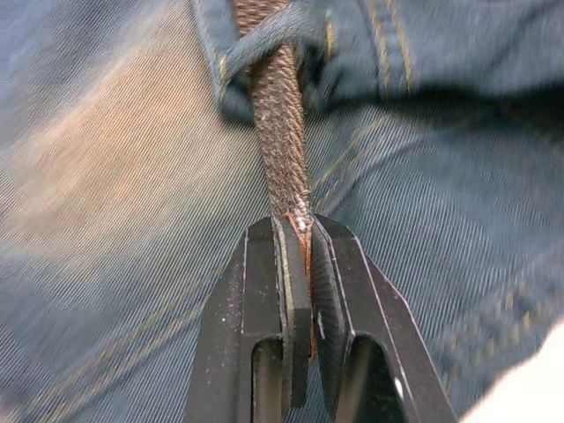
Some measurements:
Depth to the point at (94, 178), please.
123 millimeters, roughly.

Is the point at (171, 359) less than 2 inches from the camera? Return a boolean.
false

